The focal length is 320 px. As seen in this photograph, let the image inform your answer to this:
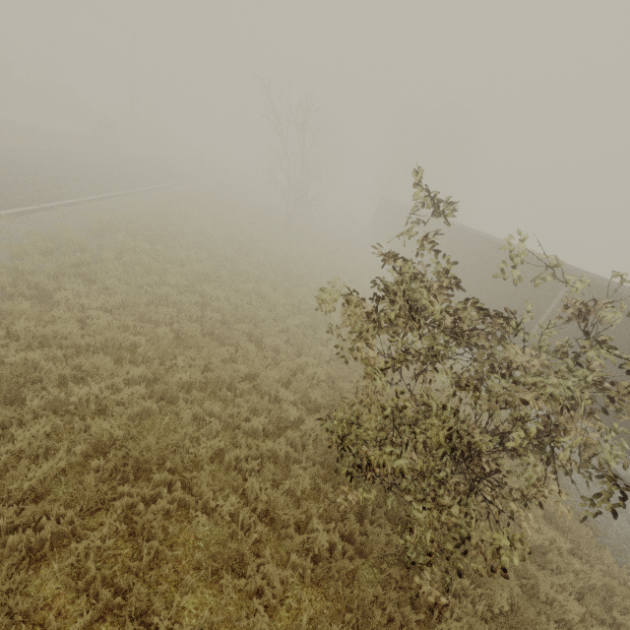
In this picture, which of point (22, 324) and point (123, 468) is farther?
point (22, 324)

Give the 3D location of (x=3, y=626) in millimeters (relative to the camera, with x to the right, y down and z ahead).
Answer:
(-3315, 3315, 3352)

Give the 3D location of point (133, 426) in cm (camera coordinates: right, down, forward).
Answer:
(-320, 197, 554)

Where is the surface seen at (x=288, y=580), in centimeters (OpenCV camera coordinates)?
(-39, 399, 474)

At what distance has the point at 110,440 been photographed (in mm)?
5527

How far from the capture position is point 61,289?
8.82 metres

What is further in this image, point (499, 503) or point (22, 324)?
point (22, 324)

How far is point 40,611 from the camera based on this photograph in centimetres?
367

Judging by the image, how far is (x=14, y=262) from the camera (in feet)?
28.6

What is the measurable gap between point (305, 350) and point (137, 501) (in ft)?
20.5

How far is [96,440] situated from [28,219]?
11.1 m

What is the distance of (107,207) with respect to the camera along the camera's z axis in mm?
15719

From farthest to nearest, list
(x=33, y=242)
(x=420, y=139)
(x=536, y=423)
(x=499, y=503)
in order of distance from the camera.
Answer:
1. (x=420, y=139)
2. (x=33, y=242)
3. (x=499, y=503)
4. (x=536, y=423)

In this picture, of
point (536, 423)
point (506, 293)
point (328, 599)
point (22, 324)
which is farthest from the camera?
point (506, 293)

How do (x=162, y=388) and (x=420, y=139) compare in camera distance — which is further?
(x=420, y=139)

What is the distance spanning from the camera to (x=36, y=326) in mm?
7223

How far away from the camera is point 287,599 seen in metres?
4.60

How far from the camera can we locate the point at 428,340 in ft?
15.0

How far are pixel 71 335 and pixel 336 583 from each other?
287 inches

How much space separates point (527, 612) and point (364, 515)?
2827 millimetres

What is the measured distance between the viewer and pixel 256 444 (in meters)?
6.80
